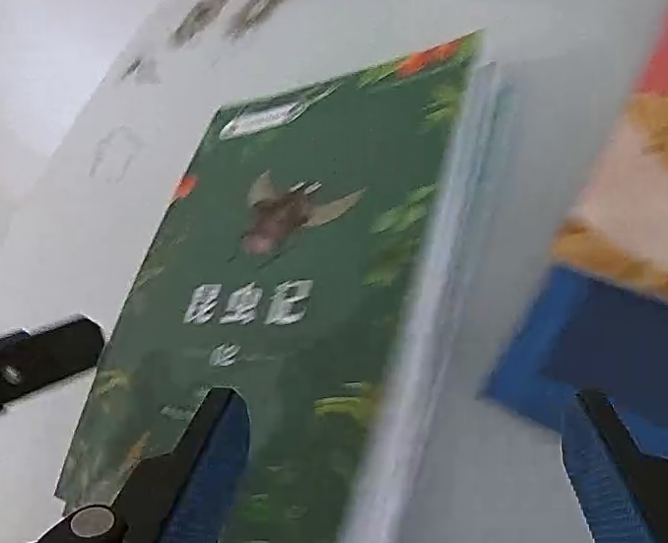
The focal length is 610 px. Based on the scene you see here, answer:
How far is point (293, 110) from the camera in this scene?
287mm

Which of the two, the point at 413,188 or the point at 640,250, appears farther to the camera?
the point at 413,188

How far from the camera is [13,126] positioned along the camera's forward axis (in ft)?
4.309

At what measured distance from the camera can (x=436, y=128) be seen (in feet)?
0.711

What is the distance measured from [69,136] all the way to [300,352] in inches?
21.44

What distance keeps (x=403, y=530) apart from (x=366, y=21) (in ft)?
0.971

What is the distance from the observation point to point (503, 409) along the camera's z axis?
0.177 m

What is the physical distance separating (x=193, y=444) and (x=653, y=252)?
5.39 inches

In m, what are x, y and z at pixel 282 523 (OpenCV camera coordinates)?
(-0.017, 0.075, 0.170)

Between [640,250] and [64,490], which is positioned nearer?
[640,250]

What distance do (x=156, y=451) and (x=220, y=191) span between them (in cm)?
12.7

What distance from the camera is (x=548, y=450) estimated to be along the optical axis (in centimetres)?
16.2

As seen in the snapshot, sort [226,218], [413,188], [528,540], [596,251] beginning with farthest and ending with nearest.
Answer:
[226,218] > [413,188] > [596,251] > [528,540]

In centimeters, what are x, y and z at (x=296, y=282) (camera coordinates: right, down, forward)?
(-1.4, 0.4, 22.1)

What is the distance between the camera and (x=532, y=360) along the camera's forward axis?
0.571 feet

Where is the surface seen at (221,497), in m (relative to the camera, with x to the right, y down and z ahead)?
(-0.020, 0.040, 0.101)

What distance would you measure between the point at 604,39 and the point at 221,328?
0.200 meters

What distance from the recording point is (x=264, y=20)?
0.453 meters

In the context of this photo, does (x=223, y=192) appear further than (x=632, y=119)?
Yes

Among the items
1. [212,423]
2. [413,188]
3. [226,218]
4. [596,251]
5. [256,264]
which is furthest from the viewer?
[226,218]

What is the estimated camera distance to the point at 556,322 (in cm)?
17.5

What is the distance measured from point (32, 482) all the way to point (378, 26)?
1.123 ft

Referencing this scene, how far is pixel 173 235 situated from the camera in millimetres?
291
